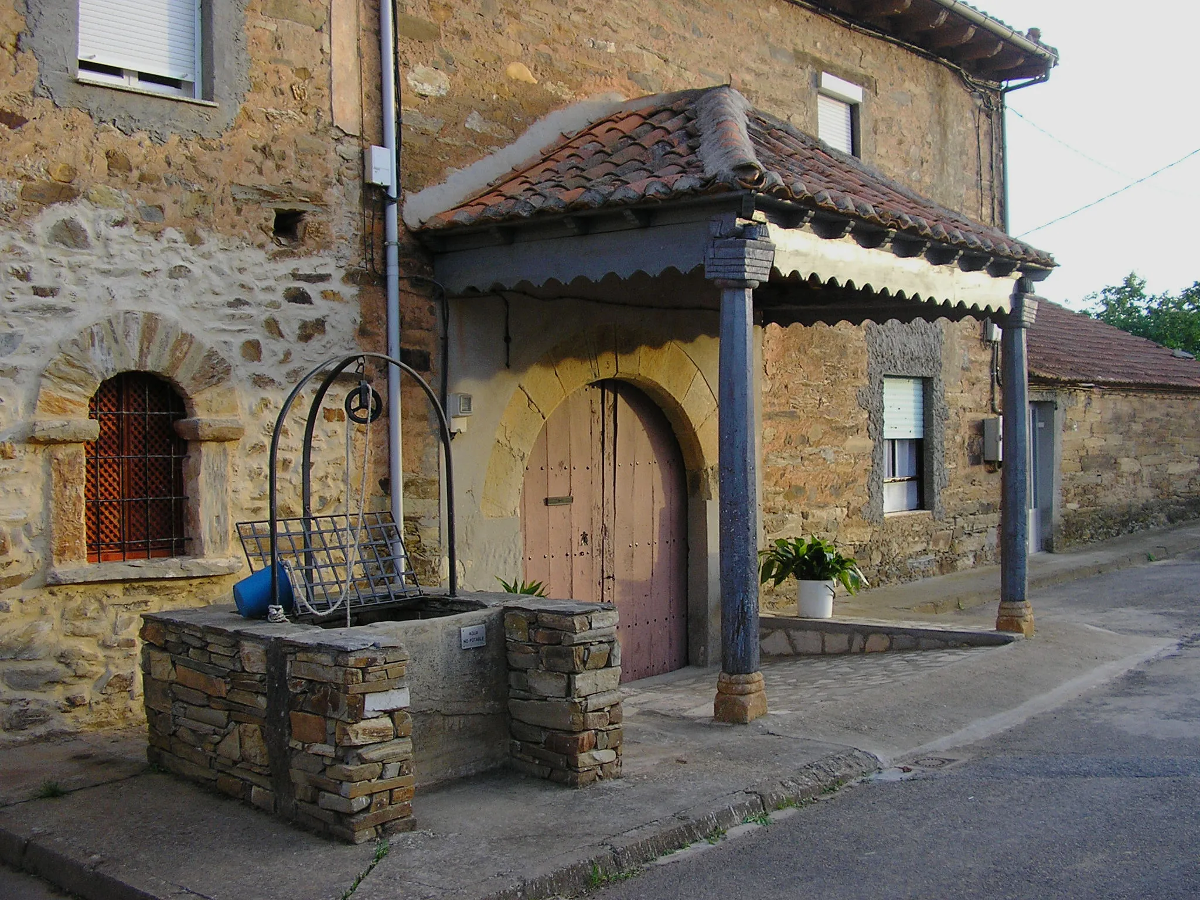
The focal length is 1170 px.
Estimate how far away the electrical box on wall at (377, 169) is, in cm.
703.1
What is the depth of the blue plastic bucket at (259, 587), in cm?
525.4
